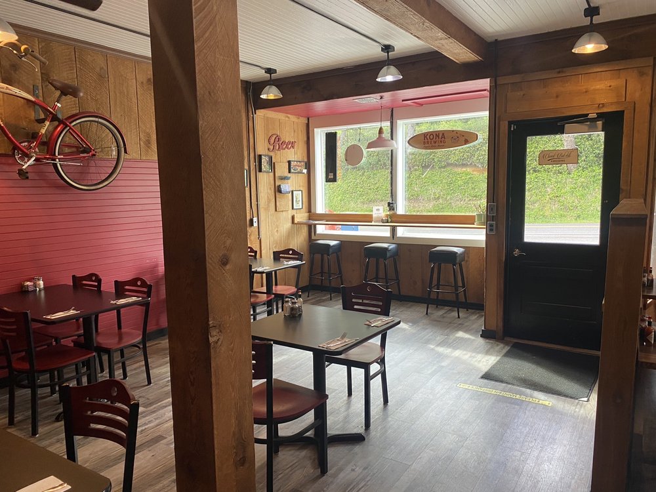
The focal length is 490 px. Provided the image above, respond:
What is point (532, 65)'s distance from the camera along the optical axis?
4.47 metres

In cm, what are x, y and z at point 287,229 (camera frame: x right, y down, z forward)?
(-61, -24, 717)

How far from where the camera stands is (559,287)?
4570mm

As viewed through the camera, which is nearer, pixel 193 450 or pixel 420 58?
pixel 193 450

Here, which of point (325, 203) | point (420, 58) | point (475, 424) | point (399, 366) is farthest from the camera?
point (325, 203)

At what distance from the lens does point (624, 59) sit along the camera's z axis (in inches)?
160

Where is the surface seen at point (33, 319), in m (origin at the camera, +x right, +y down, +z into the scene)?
(-1.94, 0.49, 3.20)

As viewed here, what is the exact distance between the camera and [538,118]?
14.7 ft

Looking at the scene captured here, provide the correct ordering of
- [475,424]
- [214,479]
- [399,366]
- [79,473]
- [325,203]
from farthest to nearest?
[325,203]
[399,366]
[475,424]
[214,479]
[79,473]

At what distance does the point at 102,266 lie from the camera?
15.4 feet

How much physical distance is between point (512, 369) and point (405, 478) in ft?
6.26

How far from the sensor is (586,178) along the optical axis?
435 centimetres

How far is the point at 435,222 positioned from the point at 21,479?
5750 millimetres

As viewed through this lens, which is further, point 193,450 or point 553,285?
point 553,285

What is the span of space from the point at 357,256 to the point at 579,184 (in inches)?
134

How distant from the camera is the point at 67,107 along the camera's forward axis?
4.34 metres

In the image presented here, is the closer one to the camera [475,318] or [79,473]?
[79,473]

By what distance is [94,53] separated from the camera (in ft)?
14.8

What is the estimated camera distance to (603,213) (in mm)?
4301

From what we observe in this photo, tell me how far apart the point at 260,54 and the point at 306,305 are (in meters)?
2.82

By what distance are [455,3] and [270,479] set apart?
3.47 m

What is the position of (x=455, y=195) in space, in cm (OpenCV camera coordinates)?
(171, -67, 650)

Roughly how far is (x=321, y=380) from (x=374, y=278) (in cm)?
398
